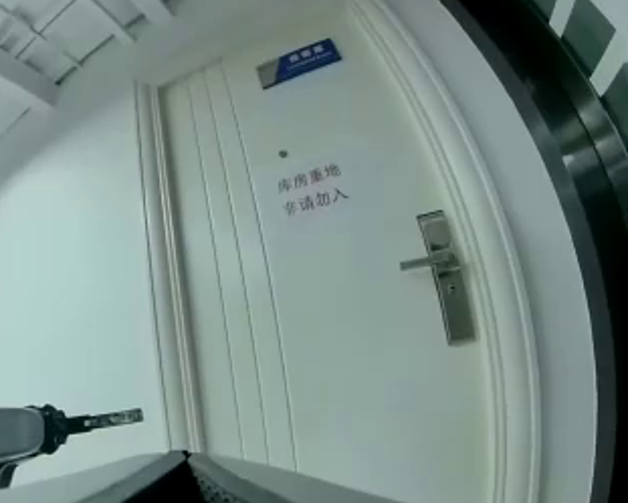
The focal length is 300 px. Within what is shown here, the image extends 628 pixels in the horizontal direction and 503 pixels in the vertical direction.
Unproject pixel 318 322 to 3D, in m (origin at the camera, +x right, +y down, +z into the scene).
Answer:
(0.016, 0.190, 0.845)

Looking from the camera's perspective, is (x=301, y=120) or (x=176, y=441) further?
(x=301, y=120)

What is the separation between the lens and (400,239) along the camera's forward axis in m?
0.877

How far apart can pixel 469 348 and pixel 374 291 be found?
0.279 meters

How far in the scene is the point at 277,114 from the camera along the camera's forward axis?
1052 millimetres

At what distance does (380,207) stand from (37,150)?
5.812ft

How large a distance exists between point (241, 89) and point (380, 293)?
87.5 cm

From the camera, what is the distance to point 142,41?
1297 mm

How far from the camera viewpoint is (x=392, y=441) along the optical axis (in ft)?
2.402

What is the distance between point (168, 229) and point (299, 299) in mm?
501

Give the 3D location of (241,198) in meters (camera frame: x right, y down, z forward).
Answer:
(-0.226, -0.174, 0.983)

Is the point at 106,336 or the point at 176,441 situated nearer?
the point at 176,441

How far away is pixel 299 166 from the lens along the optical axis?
3.226 ft

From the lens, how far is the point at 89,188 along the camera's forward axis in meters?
1.057

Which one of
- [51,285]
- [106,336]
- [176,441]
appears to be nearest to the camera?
[176,441]

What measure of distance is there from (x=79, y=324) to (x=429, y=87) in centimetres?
143.4

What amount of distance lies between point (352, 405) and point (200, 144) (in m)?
0.996

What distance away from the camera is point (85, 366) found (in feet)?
2.717

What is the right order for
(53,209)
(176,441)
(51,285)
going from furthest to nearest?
(53,209), (51,285), (176,441)

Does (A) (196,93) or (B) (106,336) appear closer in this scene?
(B) (106,336)

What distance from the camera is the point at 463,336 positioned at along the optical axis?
0.783m

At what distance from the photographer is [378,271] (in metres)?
0.863

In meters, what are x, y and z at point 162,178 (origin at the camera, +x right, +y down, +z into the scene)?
(-0.525, -0.284, 1.015)
